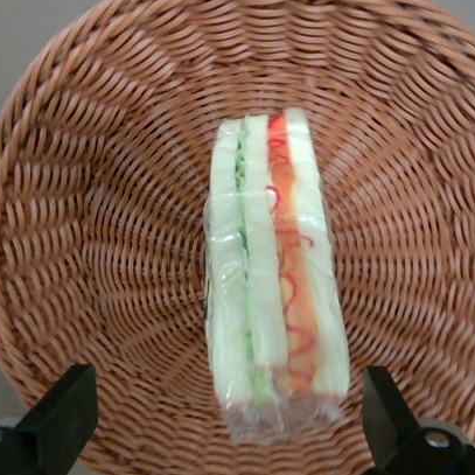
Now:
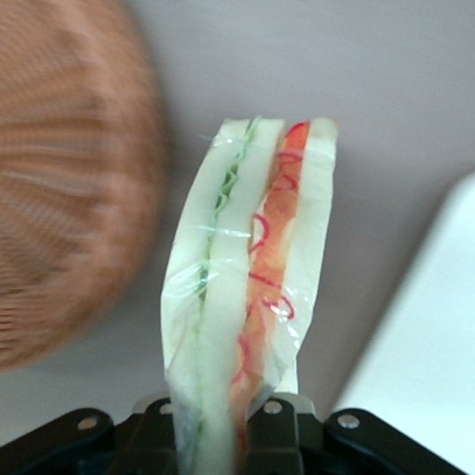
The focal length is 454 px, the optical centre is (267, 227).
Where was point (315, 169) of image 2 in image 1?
moved
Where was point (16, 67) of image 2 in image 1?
[377, 220]
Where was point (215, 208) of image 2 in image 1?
moved
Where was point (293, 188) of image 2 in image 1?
moved
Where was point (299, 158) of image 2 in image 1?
moved
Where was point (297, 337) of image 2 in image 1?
moved
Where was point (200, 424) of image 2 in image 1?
moved
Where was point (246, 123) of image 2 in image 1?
moved
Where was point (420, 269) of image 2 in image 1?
out of view
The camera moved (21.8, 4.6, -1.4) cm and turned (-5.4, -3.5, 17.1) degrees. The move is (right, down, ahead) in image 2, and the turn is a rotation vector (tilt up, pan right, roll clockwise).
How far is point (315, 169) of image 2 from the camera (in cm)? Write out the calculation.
Same point in image 1: it moved, so can't triangulate
Estimated depth ≈ 14.6 cm
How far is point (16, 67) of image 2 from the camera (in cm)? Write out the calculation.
Same point in image 1: (377, 220)
Lens distortion: small
Corrected for the turn = (377, 220) rotated by (5.4, 3.5, -17.1) degrees = (394, 140)
Parallax in x = 394 − 16 = 378 px
Pixels from centre = 394 − 267 = 127 px
Depth = (focal length × move right − pixels from centre × move ahead) ÷ parallax = (454 × 21.8 − 127 × (-1.4)) ÷ 378 = (9897.2 − (-177.8)) ÷ 378 = 10075 ÷ 378 = 26.7 cm
